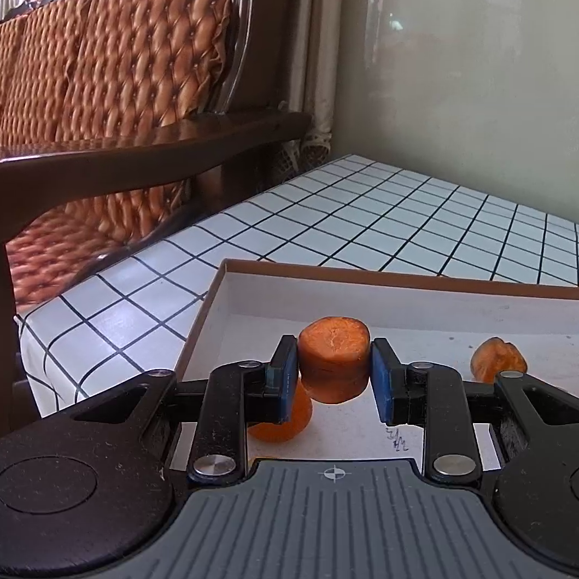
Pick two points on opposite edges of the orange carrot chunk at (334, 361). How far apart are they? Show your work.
Actual size ~ 3.3 cm
Opposite edges: (334, 316), (334, 404)
Apparent size = 404 - 316 = 88 px
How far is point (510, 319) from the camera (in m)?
0.291
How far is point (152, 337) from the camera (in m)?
0.260
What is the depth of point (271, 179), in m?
0.667
